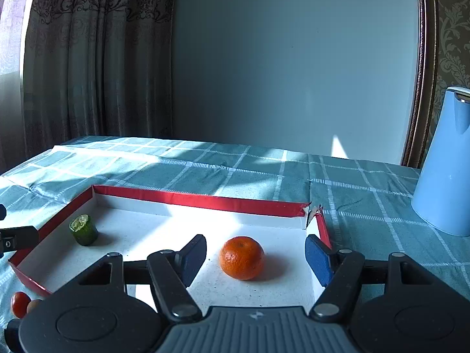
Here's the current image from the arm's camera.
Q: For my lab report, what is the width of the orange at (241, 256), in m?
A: 0.042 m
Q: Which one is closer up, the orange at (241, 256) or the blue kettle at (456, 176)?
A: the orange
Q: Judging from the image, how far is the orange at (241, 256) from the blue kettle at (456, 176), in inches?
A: 13.3 in
